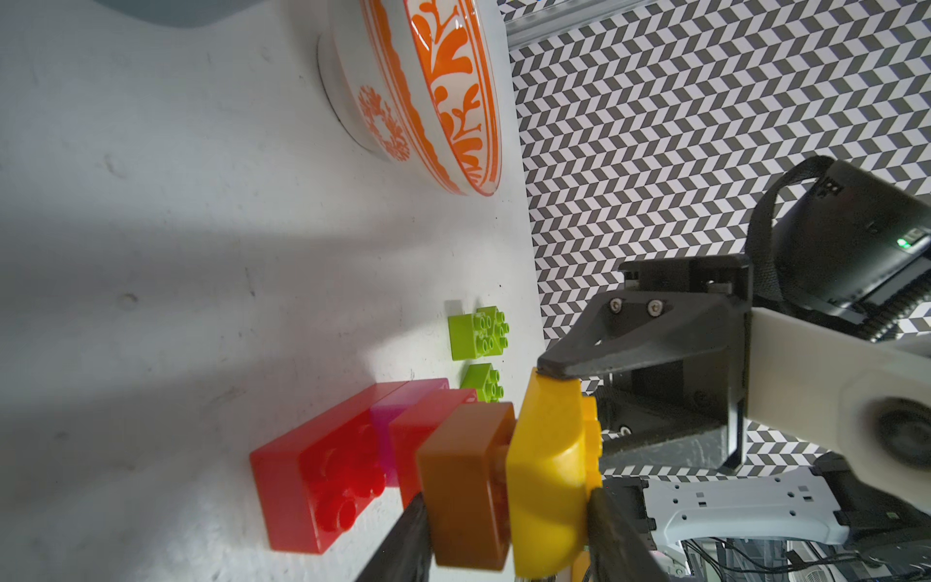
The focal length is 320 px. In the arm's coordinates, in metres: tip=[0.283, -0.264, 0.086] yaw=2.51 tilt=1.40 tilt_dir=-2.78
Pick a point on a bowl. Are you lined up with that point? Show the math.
Bowl: at (352, 76)
Going straight down, the gripper lands at: (351, 498)
Gap right in the picture ≈ -0.054 m
Gap up in the picture ≈ 0.133 m
Picture right, in the arm's axes = (cos(yaw), sin(yaw)) = (cos(2.51), sin(2.51)) = (-0.807, 0.590)
Picture up, in the arm's axes = (-sin(yaw), cos(yaw)) = (-0.590, -0.807)
Move = gap right × picture right + gap up × picture up = -0.054 × (-0.807, 0.590) + 0.133 × (-0.590, -0.807) = (-0.035, -0.139) m
Goal = tip + move = (0.283, -0.264) + (-0.035, -0.139) = (0.248, -0.403) m
Length of the move = √((-0.035)² + (-0.139)²) = 0.143 m
Lined up (within 0.02 m)? 0.143 ≥ 0.02, so no
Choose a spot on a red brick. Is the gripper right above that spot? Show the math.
Red brick: at (313, 484)
Going straight down, the gripper lands at: (351, 498)
Gap right in the picture ≈ -0.014 m
Gap up in the picture ≈ 0.004 m
Picture right, in the arm's axes = (cos(yaw), sin(yaw)) = (cos(2.51), sin(2.51)) = (-0.807, 0.590)
Picture up, in the arm's axes = (-sin(yaw), cos(yaw)) = (-0.590, -0.807)
Move = gap right × picture right + gap up × picture up = -0.014 × (-0.807, 0.590) + 0.004 × (-0.590, -0.807) = (0.009, -0.011) m
Goal = tip + move = (0.283, -0.264) + (0.009, -0.011) = (0.292, -0.275) m
Length of the move = √(0.009² + (-0.011)²) = 0.014 m
Lined up (within 0.02 m)? 0.014 < 0.02, so yes
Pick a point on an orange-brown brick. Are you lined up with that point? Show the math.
Orange-brown brick: at (466, 493)
Going straight down, the gripper lands at: (351, 498)
Gap right in the picture ≈ -0.021 m, ignoring height (the point only appears right of the landing spot because of the viewpoint)
Gap up in the picture ≈ 0.000 m
Picture right, in the arm's axes = (cos(yaw), sin(yaw)) = (cos(2.51), sin(2.51)) = (-0.807, 0.590)
Picture up, in the arm's axes = (-sin(yaw), cos(yaw)) = (-0.590, -0.807)
Move = gap right × picture right + gap up × picture up = -0.021 × (-0.807, 0.590) + 0.000 × (-0.590, -0.807) = (0.017, -0.012) m
Goal = tip + move = (0.283, -0.264) + (0.017, -0.012) = (0.300, -0.276) m
Length of the move = √(0.017² + (-0.012)²) = 0.021 m
Lined up (within 0.02 m)? 0.021 ≥ 0.02, so no
